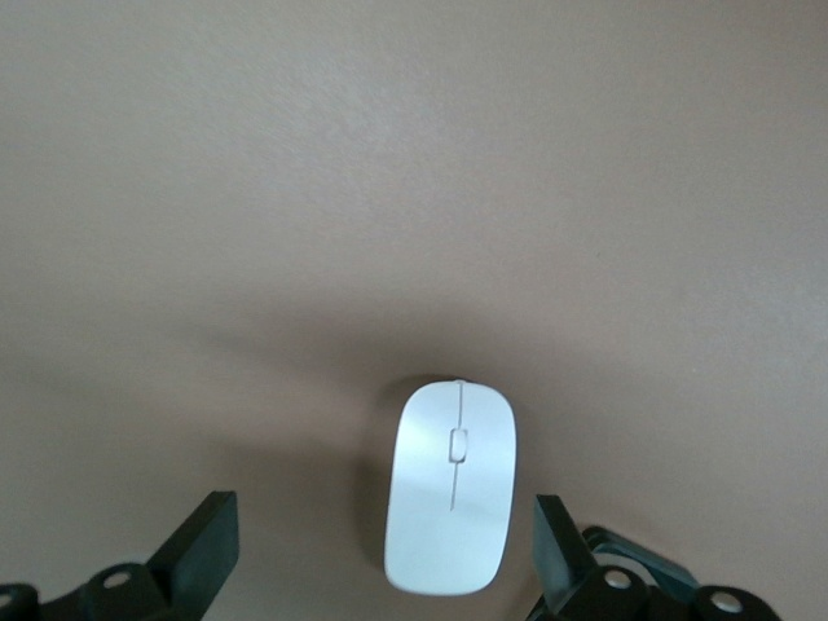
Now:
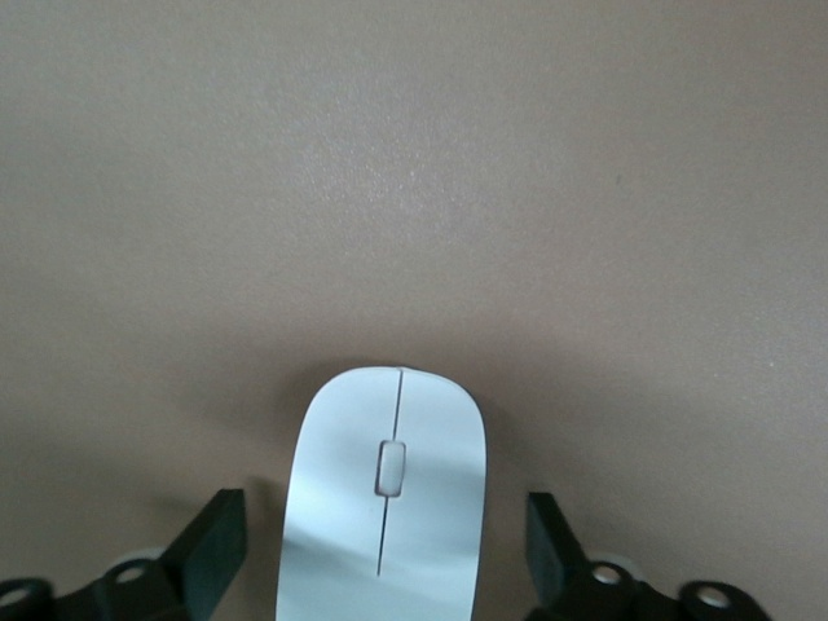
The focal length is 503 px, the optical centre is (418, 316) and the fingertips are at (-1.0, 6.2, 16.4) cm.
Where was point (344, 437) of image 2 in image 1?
[429, 427]
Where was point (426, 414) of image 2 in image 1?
[479, 412]
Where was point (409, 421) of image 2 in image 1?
[468, 416]
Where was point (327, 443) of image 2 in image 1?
[419, 429]
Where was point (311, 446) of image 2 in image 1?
[409, 431]
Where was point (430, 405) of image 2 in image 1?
[481, 407]
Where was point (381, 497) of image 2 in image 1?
[452, 463]
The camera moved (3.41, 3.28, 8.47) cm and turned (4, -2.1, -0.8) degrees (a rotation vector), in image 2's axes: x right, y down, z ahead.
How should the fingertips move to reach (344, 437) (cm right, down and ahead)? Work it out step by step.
Same point in image 1: (429, 427)
Lens distortion: small
With the camera's turn undone = (429, 427) rotated by (-4, 2.1, 0.8) degrees = (446, 465)
Parallax in x = 446 - 344 = 102 px
Pixels from centre = 446 - 418 = 28 px
Depth = (focal length * move right - pixels from centre * move ahead) / parallax = (503 * 3.41 - 28 * 8.47) / 102 = (1715.23 - 237.16) / 102 = 1478.07 / 102 = 14.5 cm
Right of the camera = (x - centre x) * depth / focal length = (344 - 418) * 14.5 / 503 = -2.1 cm
Down from the camera = (y - centre y) * depth / focal length = (437 - 316) * 14.5 / 503 = 3.5 cm
Offset = (right, down, depth) - fingertips = (-2.1, 3.5, 14.5) - (-1.0, 6.2, 16.4) = (-1.1, -2.7, -1.9) cm
Is that point where the fingertips would close? no
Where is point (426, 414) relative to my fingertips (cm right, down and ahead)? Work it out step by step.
Same point in image 1: (479, 412)
Lens distortion: small
With the camera's turn undone = (479, 412) rotated by (-4, 2.1, 0.8) degrees = (497, 451)
Parallax in x = 497 - 426 = 71 px
Pixels from centre = 497 - 418 = 79 px
Depth = (focal length * move right - pixels from centre * move ahead) / parallax = (503 * 3.41 - 79 * 8.47) / 71 = (1715.23 - 669.13) / 71 = 1046.1 / 71 = 14.7 cm
Right of the camera = (x - centre x) * depth / focal length = (426 - 418) * 14.7 / 503 = 0.2 cm
Down from the camera = (y - centre y) * depth / focal length = (414 - 316) * 14.7 / 503 = 2.9 cm
Offset = (right, down, depth) - fingertips = (0.2, 2.9, 14.7) - (-1.0, 6.2, 16.4) = (1.2, -3.3, -1.7) cm
Is that point where the fingertips would close? no
